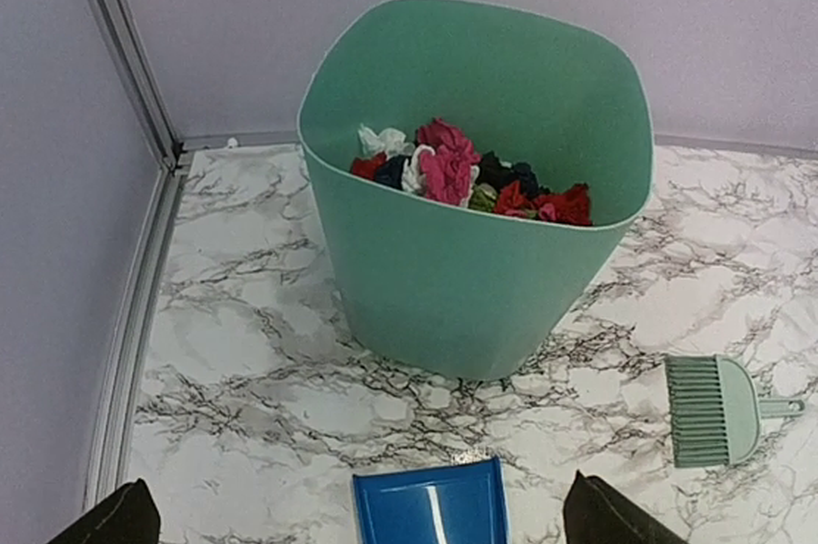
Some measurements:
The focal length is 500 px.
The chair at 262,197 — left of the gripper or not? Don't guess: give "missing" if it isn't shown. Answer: missing
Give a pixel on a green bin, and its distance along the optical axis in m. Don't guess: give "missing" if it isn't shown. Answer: 465,285, 0.29 meters
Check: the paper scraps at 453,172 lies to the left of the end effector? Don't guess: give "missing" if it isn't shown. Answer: no
